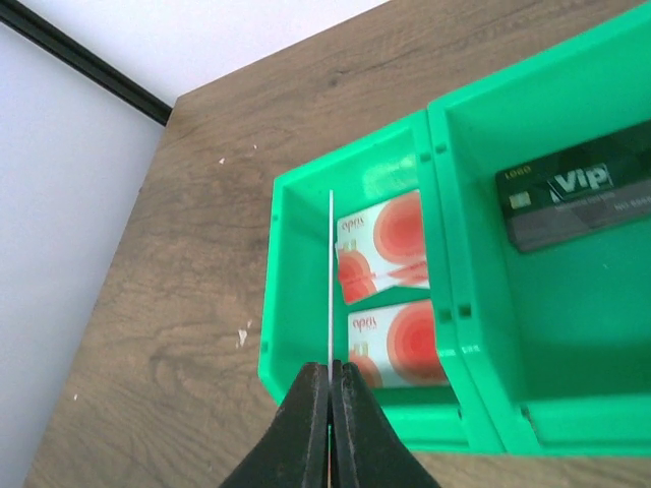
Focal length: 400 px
### depth from camera for point (547, 110)
A rough figure will do. Tell me briefly.
Estimated at 22 centimetres.

### Depth-wise, which is further back, point (525, 155) or point (559, 306)? Tell me briefly.
My answer is point (525, 155).

### What's the distance from my viewpoint to point (231, 283)? A rough figure will do. Tell me briefly.
41 centimetres, roughly.

### What is the distance between the camera and the green bin at (300, 306)? A rough figure will do. Tell me briefly.
About 26 centimetres from the camera.

### Estimate how far from the lens point (163, 370) is. A rough figure will do. Tell me briefly.
Its depth is about 43 centimetres.

